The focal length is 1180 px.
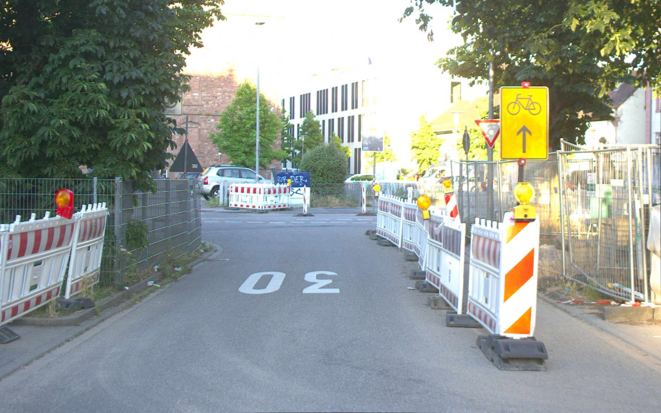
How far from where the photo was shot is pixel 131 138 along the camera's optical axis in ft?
50.8

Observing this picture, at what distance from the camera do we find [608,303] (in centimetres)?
1499

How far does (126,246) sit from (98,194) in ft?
2.55

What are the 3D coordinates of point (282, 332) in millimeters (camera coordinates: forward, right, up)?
(11869, -459, -1308)

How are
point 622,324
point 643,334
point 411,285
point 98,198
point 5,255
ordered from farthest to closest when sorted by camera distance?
point 411,285 → point 98,198 → point 622,324 → point 643,334 → point 5,255

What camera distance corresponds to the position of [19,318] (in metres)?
11.6

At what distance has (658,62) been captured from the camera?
57.7ft

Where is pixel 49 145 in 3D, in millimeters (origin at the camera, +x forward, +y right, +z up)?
(15486, -3663, 738)

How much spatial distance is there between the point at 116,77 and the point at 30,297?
4.80 m

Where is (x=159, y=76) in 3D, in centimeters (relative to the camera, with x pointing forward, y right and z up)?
(1638, -235, 174)

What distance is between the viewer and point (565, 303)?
1560 centimetres

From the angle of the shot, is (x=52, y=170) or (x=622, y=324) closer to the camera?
(x=622, y=324)

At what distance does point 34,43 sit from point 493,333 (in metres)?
9.03

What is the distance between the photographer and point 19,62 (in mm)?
17939

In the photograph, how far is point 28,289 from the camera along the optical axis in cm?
1177

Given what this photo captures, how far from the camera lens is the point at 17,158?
633 inches

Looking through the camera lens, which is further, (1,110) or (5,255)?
(1,110)

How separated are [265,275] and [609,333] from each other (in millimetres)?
7524

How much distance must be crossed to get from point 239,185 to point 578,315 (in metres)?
42.6

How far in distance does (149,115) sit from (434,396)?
30.1 ft

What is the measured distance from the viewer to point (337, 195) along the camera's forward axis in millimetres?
55143

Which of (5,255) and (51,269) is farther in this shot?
(51,269)

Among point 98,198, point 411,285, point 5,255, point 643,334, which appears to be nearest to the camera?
point 5,255
